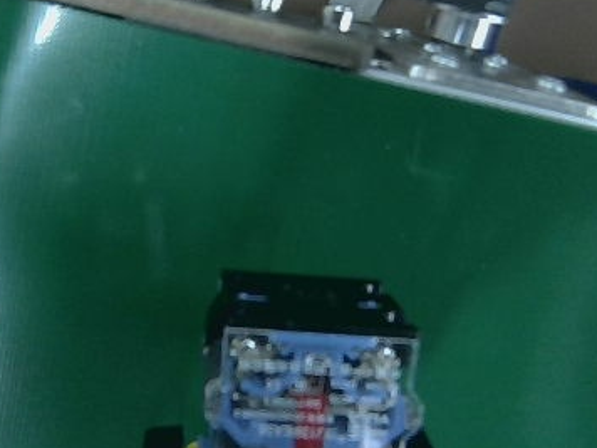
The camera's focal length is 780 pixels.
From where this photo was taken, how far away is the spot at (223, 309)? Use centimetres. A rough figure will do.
Somewhere near 14cm.

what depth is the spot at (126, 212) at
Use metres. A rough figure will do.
Somewhere near 0.16m.

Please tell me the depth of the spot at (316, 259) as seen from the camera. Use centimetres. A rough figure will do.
17cm, roughly.

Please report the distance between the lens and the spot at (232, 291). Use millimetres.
About 149mm.

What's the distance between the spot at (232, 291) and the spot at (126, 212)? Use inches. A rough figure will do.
Looks like 1in.

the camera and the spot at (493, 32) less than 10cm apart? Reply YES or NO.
NO

